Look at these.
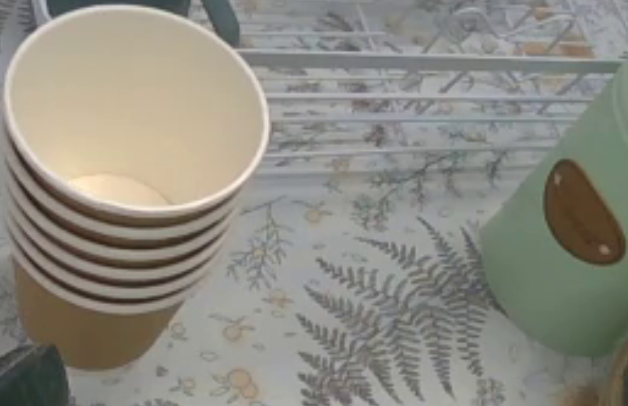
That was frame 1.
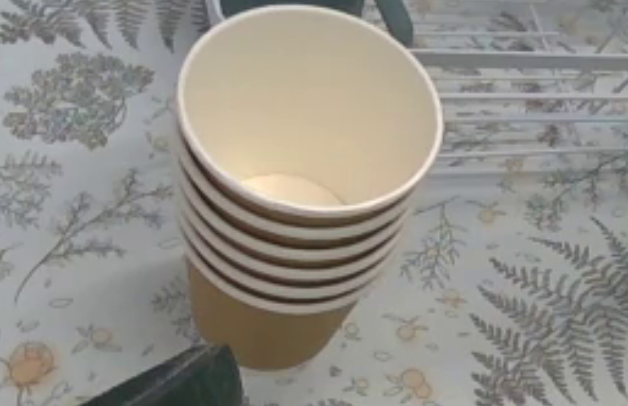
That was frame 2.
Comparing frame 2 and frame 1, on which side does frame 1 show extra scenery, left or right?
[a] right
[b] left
a
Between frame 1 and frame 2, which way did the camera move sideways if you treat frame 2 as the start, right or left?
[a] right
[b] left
a
